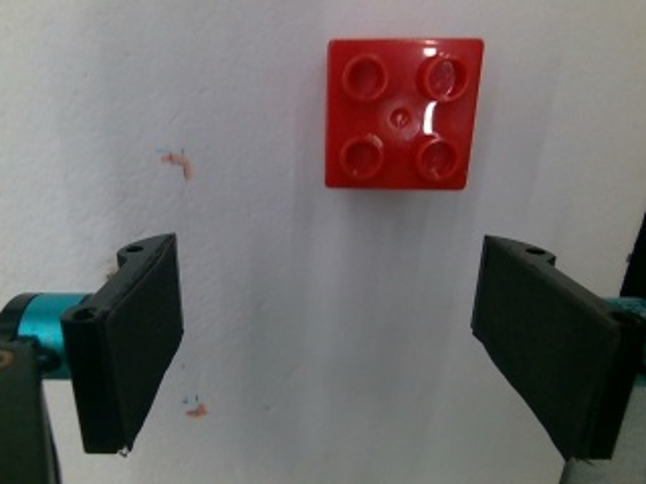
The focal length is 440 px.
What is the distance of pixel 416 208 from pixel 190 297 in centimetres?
8.4

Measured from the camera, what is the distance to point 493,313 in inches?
3.84

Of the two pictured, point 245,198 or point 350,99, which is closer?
point 350,99

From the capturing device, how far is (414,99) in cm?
9.2

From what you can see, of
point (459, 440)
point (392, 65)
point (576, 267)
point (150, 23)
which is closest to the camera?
point (392, 65)

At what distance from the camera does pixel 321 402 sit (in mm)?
168

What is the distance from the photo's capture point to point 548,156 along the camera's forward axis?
0.451ft

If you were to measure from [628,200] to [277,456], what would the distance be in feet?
0.507

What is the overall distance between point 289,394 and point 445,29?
13.4cm

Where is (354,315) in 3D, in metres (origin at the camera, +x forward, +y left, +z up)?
(0.156, -0.011, -0.026)

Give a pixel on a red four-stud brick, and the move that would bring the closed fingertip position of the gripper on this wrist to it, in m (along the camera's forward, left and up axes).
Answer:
(402,113), offset (-0.021, -0.017, 0.034)

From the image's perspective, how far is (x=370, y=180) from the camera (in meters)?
0.098

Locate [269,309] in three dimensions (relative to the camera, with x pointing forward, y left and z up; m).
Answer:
(0.155, 0.019, -0.024)

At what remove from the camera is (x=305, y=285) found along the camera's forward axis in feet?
0.499

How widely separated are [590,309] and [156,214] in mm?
124

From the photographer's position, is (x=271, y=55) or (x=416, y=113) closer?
(x=416, y=113)

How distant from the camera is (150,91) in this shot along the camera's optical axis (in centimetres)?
13.2

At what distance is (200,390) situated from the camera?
0.550ft
